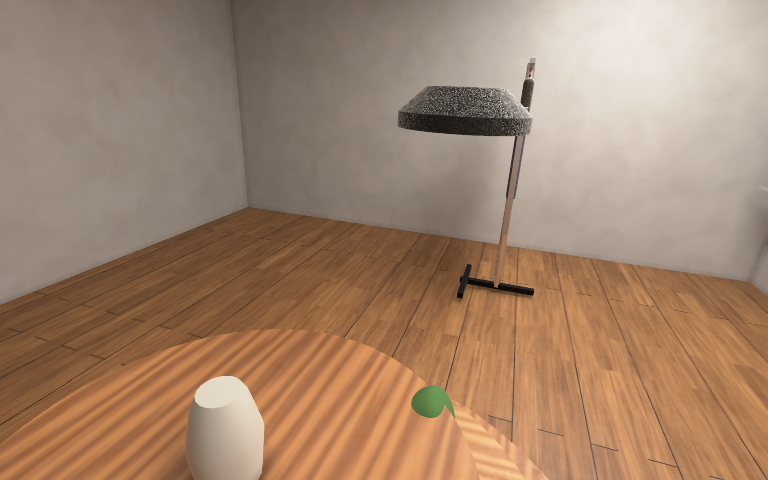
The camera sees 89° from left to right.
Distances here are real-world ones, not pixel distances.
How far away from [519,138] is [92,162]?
11.949 ft

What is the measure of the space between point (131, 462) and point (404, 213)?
4.302 m

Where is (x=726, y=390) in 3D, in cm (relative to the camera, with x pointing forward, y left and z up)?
(243.0, -214.3, -94.2)

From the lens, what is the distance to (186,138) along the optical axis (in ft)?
14.574

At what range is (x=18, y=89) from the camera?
290.0cm

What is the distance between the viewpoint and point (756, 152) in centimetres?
360.7

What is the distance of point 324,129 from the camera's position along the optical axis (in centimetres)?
490.8

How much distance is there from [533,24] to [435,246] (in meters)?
2.470

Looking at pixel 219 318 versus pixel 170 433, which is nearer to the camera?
pixel 170 433

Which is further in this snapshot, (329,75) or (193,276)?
(329,75)

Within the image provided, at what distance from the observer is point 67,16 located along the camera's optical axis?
3.131 m

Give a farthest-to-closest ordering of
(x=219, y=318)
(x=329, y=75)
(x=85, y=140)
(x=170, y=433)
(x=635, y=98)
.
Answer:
(x=329, y=75) > (x=635, y=98) > (x=85, y=140) > (x=219, y=318) > (x=170, y=433)

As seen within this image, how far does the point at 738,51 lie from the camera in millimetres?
3419

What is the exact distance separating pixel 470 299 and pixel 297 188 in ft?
9.844

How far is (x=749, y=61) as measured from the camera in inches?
134.52

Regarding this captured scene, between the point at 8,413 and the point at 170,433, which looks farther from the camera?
the point at 8,413

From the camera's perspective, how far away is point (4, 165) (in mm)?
2890

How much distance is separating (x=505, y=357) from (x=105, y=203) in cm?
377.7

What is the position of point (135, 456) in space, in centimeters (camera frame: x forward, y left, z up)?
(78.2, 50.1, -43.6)

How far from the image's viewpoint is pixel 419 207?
484.1 centimetres

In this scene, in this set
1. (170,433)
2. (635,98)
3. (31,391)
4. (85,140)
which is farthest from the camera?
(635,98)

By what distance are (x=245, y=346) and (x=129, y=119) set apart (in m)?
3.656

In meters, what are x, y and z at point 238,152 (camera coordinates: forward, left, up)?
(5.314, 1.991, 1.198)
